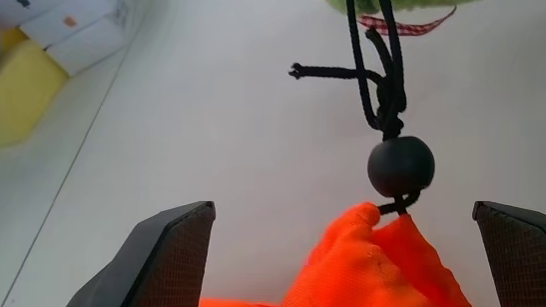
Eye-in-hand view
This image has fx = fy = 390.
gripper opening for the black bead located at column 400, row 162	1.7 cm
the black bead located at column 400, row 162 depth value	9.8 cm
